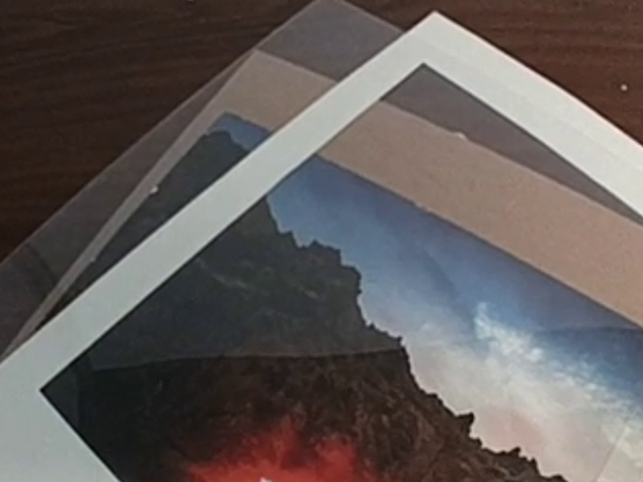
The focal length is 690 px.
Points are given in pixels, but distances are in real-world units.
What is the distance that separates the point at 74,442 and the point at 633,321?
290 millimetres

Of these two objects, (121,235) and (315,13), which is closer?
(121,235)

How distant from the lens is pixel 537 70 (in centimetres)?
43.9

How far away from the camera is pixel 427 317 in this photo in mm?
339

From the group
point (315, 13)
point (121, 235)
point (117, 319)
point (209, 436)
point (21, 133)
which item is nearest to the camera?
point (209, 436)

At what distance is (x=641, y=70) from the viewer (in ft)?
1.47

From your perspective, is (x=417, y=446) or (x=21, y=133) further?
(x=21, y=133)

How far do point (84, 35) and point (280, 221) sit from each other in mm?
204

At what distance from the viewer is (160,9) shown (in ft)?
1.49

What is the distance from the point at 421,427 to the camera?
0.31 metres

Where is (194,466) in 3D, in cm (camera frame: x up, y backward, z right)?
(-10.1, -29.4, -5.6)

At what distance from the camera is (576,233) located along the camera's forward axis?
37.1 cm

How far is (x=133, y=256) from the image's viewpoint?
1.144 ft

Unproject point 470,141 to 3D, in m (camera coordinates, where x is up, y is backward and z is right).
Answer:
(0.058, -0.400, 0.089)

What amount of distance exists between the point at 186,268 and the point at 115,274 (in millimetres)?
37

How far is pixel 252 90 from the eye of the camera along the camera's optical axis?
0.41 meters

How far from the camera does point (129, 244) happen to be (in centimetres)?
35.2

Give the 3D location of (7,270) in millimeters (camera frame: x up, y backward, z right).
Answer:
(-16, -340, -167)

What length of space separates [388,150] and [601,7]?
0.24 meters

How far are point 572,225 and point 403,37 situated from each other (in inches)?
6.68

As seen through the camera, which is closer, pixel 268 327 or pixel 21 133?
pixel 268 327

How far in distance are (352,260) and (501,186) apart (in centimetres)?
10.1

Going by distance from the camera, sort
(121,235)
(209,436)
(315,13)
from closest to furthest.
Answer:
(209,436) → (121,235) → (315,13)
